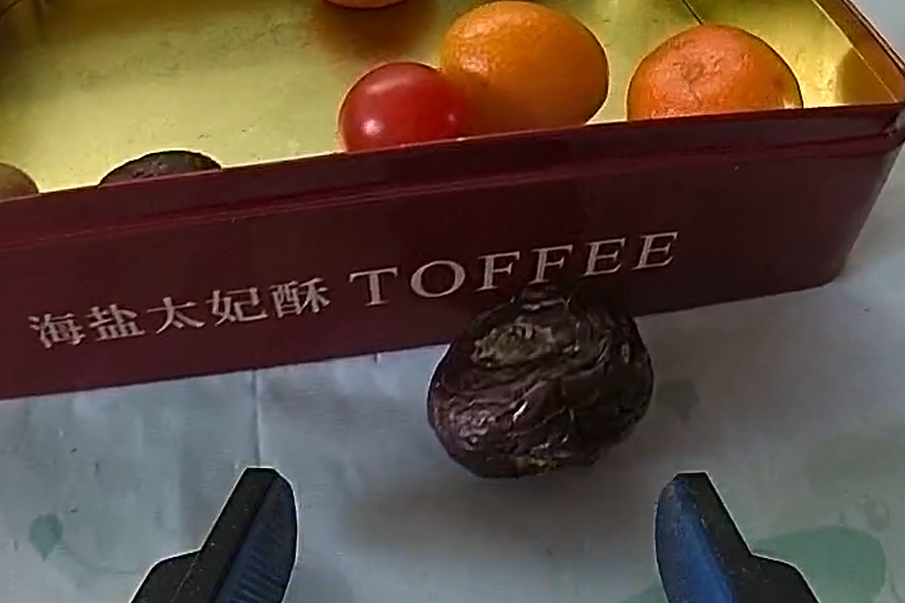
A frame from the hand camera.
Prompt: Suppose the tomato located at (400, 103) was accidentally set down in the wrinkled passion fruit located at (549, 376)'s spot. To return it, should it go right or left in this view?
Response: left

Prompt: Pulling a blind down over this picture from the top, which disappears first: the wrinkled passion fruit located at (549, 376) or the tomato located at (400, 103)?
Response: the tomato

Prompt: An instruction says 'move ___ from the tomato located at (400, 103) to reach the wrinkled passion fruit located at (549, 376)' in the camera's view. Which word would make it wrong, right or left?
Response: left

